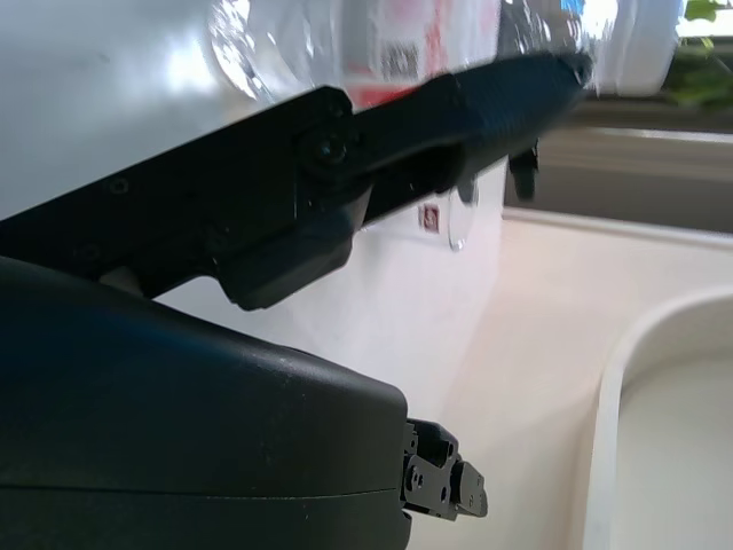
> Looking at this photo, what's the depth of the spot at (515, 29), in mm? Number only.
149
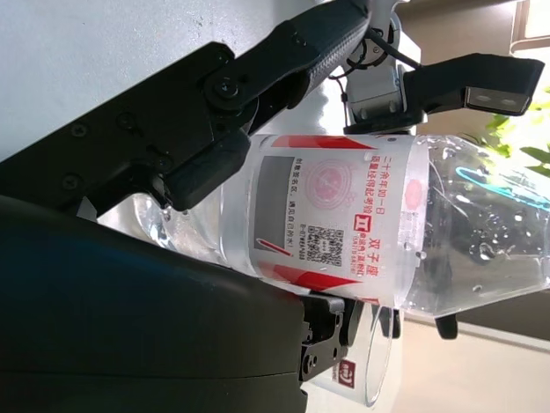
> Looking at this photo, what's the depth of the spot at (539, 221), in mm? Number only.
88
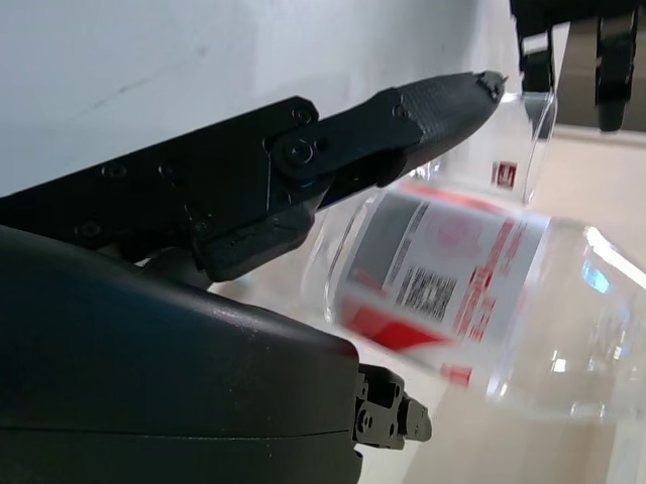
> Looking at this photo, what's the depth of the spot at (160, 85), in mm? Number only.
132
